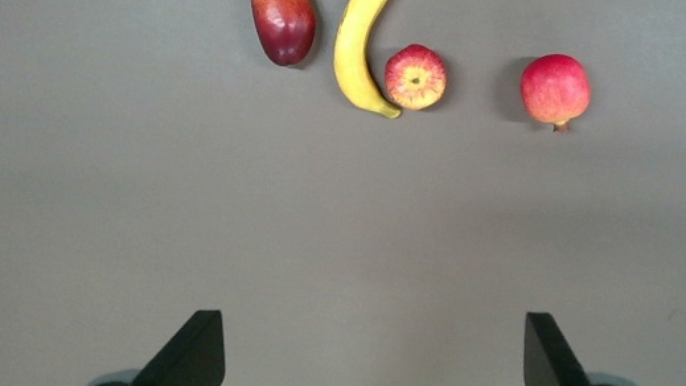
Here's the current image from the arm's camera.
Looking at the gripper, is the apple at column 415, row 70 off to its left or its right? Right.
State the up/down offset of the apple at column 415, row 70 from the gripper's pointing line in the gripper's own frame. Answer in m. Up 0.109 m.
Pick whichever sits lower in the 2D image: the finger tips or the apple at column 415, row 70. The finger tips.
